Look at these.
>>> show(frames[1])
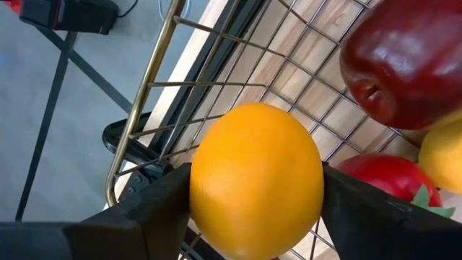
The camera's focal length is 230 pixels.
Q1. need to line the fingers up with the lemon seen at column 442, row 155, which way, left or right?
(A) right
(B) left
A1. A

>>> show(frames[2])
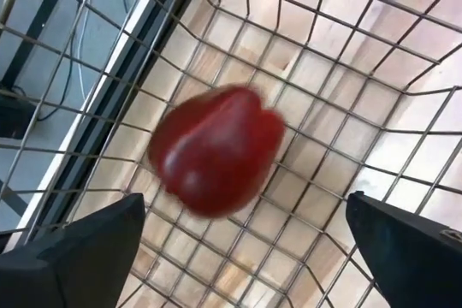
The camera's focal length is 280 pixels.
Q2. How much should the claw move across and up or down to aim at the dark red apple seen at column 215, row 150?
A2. 14 millimetres to the left / 7 millimetres up

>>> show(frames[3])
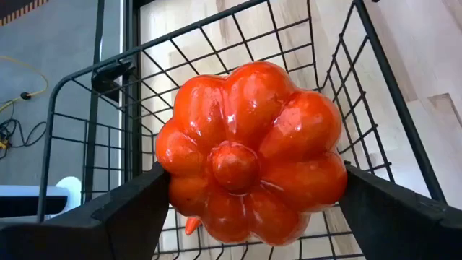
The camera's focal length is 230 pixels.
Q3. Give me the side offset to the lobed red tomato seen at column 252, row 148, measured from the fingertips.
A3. 3 millimetres to the left

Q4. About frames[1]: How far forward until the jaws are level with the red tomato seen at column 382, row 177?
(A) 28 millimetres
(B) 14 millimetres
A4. A

